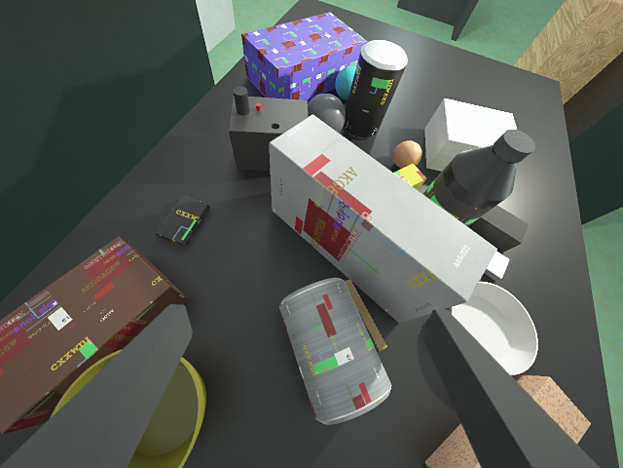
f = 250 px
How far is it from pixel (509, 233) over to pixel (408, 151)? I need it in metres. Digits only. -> 0.18
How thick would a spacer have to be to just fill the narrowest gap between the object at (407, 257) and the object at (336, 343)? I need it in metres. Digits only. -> 0.02
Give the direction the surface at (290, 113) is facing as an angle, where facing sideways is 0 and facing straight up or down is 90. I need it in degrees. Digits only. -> 90
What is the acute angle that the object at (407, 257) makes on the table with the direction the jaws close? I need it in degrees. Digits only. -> 41
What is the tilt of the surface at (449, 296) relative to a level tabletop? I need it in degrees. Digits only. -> 90
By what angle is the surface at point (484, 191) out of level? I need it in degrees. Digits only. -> 55
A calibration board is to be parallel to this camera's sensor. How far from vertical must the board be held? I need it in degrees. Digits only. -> 63
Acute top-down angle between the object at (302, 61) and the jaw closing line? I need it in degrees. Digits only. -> 38
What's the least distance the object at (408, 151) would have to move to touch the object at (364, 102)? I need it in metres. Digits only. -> 0.05
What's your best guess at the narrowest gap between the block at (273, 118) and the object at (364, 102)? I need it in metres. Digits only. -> 0.08
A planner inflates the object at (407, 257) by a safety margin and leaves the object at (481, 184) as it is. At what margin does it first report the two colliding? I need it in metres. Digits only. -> 0.05
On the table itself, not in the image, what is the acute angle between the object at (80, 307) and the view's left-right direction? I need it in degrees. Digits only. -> 51
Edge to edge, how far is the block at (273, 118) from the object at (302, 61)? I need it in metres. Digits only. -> 0.06
